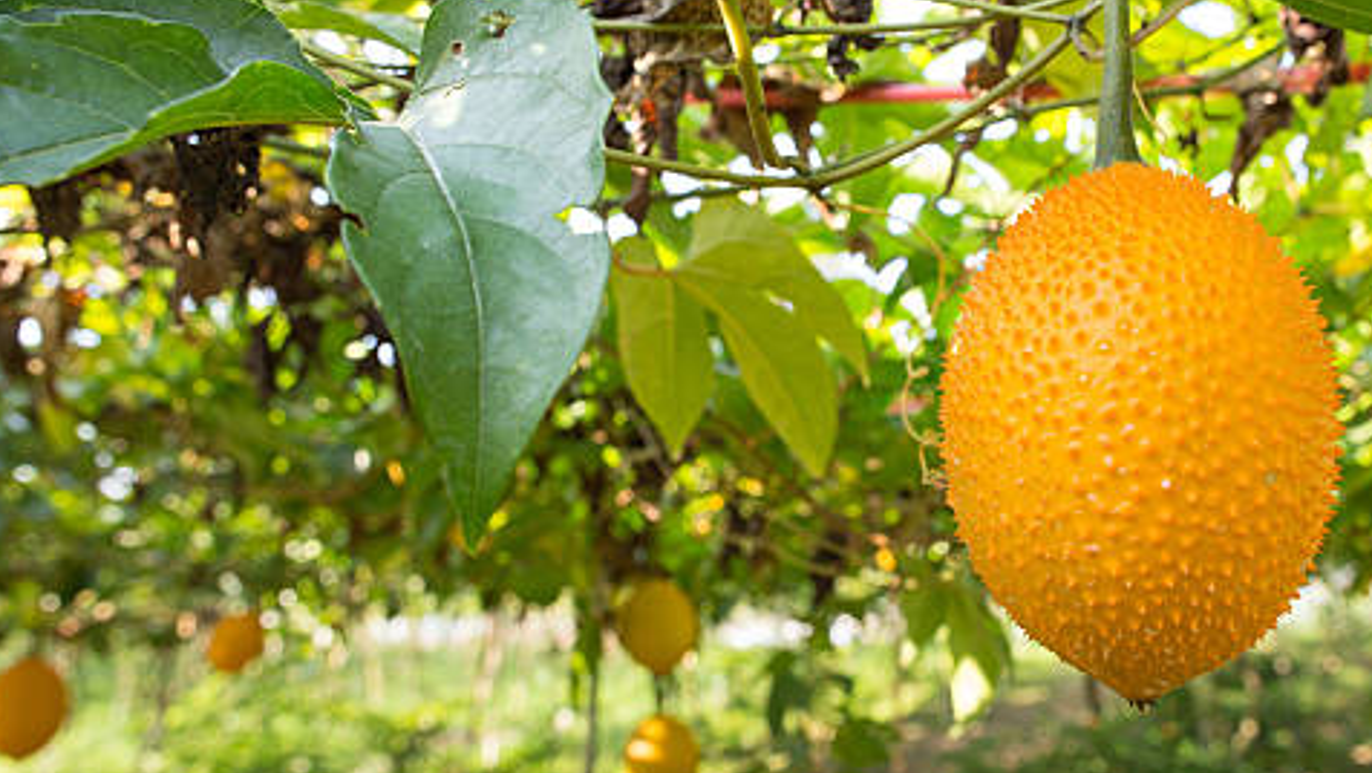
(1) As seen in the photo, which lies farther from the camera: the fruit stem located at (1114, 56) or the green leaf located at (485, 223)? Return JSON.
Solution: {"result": "fruit stem"}
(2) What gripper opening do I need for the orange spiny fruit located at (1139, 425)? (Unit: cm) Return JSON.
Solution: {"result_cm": 10.9}
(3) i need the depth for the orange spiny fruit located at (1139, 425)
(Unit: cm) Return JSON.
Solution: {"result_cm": 34.9}
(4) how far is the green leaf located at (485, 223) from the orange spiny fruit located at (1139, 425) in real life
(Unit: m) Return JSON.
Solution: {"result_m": 0.175}
